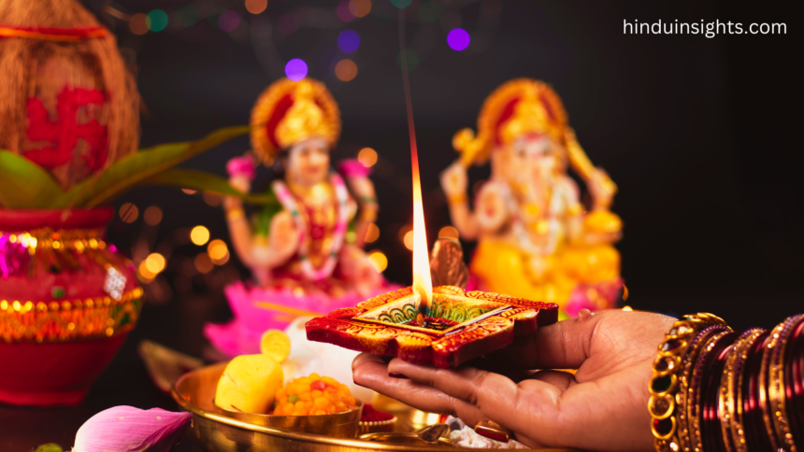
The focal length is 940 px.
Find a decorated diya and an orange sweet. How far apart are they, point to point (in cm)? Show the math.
Decorated diya: at (432, 309), depth ≈ 48.2 cm
Orange sweet: at (313, 397), depth ≈ 49.0 cm
Gap in the image plane ≈ 7.7 cm
Depth gap = 49.0 - 48.2 = 0.8 cm
Distance = sqrt(gap in the image plane^2 + depth gap^2) = sqrt(7.7^2 + 0.8^2) = 7.7 cm
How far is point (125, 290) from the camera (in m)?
0.588
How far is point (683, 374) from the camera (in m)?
0.434
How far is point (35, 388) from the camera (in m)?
0.572
